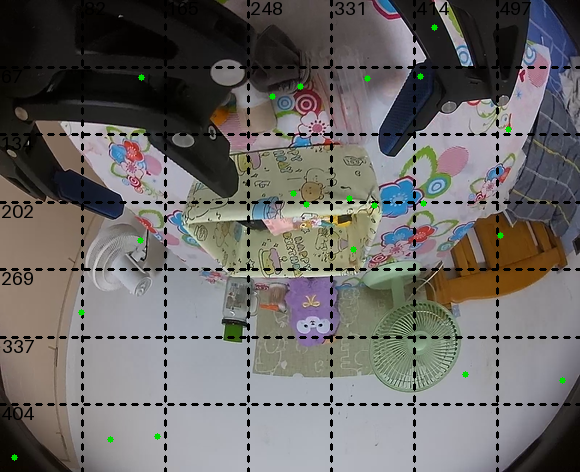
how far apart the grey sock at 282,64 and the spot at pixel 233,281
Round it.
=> About 56 cm, straight-line.
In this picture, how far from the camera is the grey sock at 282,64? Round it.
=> I'd estimate 13 cm.
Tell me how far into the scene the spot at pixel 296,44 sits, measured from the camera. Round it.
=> Around 15 cm.
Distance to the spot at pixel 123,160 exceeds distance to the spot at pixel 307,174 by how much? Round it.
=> By about 5 cm.
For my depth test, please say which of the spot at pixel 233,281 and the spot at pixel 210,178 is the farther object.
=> The spot at pixel 233,281, by depth.
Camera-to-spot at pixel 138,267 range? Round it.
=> The camera is 66 cm from the spot at pixel 138,267.
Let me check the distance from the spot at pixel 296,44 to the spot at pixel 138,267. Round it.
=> Around 82 cm, point to point.
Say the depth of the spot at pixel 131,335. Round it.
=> Its depth is about 66 cm.
